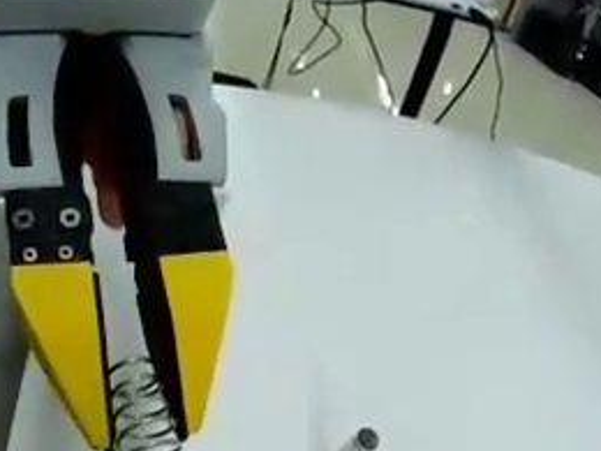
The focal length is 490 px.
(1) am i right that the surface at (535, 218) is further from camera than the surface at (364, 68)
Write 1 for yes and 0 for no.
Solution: 0
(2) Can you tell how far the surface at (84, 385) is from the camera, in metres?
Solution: 0.116
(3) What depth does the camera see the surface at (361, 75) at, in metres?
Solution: 2.433
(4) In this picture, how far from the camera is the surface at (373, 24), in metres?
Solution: 3.196
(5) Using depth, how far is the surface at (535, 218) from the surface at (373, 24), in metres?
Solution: 3.029
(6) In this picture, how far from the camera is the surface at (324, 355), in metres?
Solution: 0.302
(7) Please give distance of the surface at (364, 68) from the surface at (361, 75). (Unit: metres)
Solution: 0.108
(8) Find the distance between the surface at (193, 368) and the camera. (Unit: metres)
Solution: 0.128
